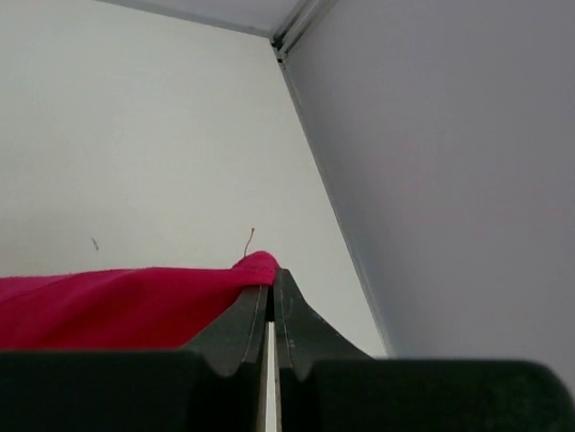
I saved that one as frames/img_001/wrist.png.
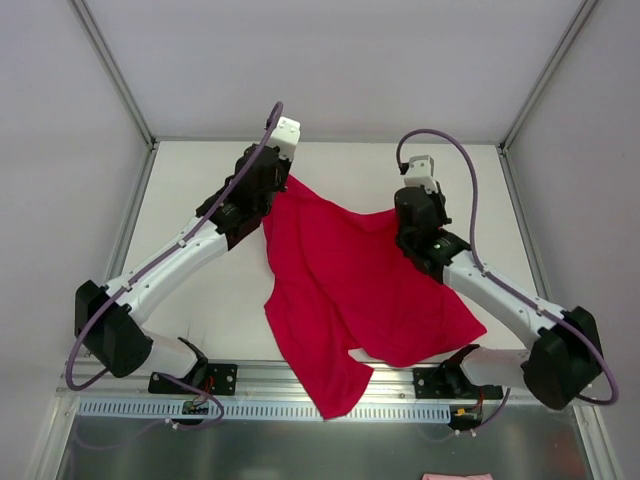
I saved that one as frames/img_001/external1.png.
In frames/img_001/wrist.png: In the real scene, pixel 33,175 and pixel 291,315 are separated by 13 inches, point to point.
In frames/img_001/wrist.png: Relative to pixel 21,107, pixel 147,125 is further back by 3 inches.
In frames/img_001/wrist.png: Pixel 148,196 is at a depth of 16 inches.
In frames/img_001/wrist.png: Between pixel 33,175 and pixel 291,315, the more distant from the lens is pixel 33,175.
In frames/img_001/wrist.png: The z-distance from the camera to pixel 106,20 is 18 inches.
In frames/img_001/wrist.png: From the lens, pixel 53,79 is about 16 inches away.
